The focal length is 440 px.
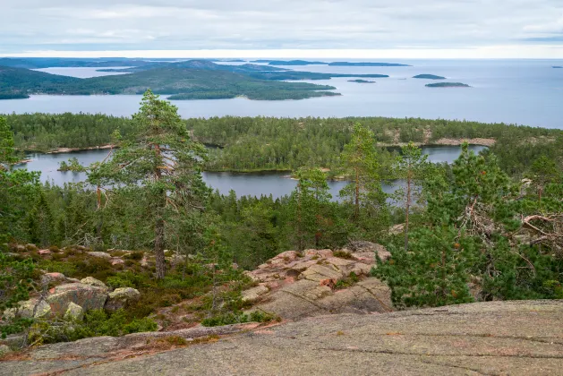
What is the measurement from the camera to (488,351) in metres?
9.39

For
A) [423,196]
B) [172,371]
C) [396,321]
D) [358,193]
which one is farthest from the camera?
[358,193]

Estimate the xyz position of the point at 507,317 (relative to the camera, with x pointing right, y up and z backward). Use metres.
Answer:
(5.88, -3.36, -11.31)

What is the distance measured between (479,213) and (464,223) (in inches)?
53.2

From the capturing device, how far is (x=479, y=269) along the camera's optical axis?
16719 mm

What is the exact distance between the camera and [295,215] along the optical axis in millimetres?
34156

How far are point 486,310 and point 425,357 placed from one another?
388 cm

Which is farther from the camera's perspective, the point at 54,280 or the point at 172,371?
the point at 54,280

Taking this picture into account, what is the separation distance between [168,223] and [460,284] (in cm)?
1560

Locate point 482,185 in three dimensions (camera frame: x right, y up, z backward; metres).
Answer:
(7.67, 0.09, -16.59)

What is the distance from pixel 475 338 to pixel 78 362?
9344 millimetres

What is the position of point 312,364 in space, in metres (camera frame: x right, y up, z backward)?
(0.67, -3.76, -9.26)

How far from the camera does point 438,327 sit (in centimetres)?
1096

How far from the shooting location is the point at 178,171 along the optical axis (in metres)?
25.1

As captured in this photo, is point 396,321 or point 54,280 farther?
point 54,280

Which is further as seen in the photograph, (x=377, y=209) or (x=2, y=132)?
(x=377, y=209)

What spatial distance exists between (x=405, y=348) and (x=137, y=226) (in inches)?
760

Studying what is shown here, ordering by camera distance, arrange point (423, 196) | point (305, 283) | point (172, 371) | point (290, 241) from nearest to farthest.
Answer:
point (172, 371)
point (305, 283)
point (423, 196)
point (290, 241)

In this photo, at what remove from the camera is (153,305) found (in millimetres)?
22281

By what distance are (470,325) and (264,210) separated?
92.7ft

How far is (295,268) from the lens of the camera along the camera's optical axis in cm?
2584

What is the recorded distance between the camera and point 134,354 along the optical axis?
35.4ft

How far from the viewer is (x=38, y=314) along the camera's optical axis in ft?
55.1
